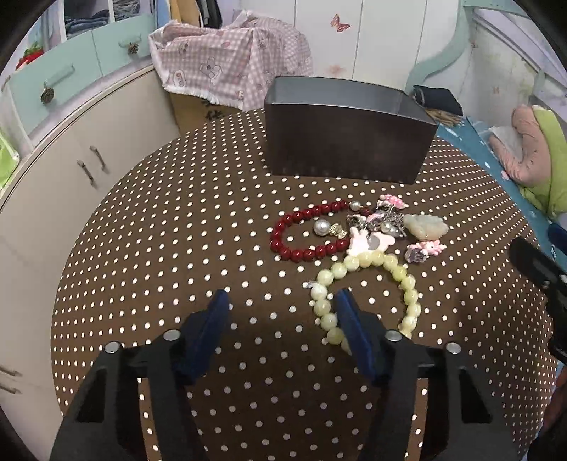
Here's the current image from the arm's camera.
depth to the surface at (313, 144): 162 millimetres
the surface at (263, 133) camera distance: 236 millimetres
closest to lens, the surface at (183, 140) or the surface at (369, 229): the surface at (369, 229)
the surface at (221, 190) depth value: 181 millimetres
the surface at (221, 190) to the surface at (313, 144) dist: 86 millimetres
